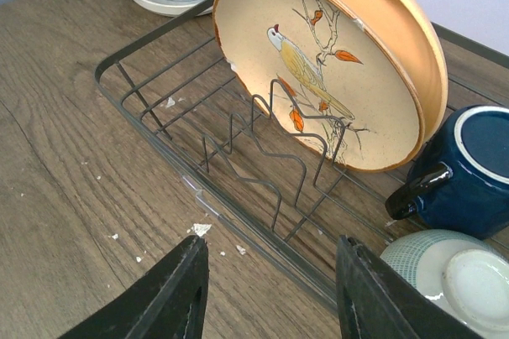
After flipping this image so left swaps with right, is the mug seen at 471,184 on the right or left? Answer: Left
After flipping this image so top swaps with bottom, is the mug seen at 471,184 on the left or right? Answer: Right
